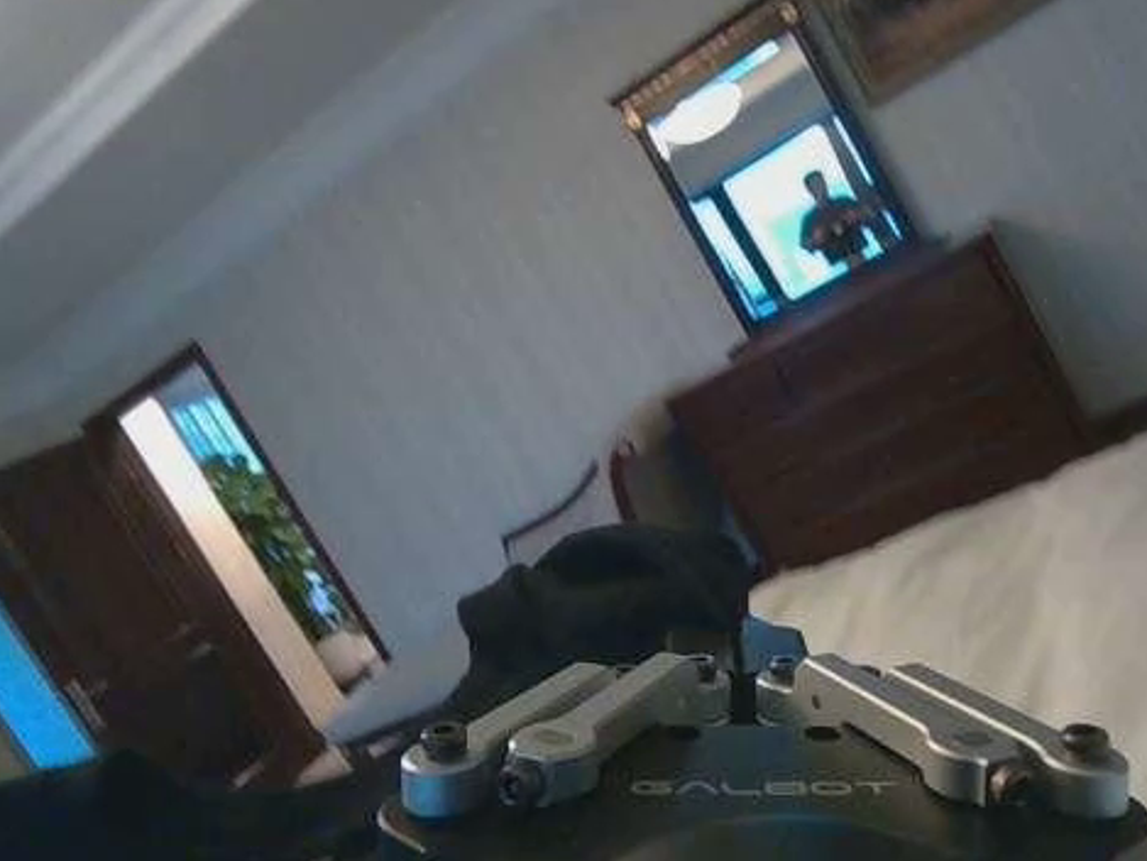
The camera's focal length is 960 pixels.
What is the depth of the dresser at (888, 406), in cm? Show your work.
Real size: about 110.4 cm
Opposite edges: (722, 488), (1038, 332)
Size in pixels = sqrt((1038 - 722)^2 + (488 - 332)^2) = 352 px
Distance from the camera = focal length * real size / size in pixels = 960 * 110.4 / 352 = 301.1 cm
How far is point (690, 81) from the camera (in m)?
3.290
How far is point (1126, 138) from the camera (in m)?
2.973
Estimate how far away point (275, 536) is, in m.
4.514
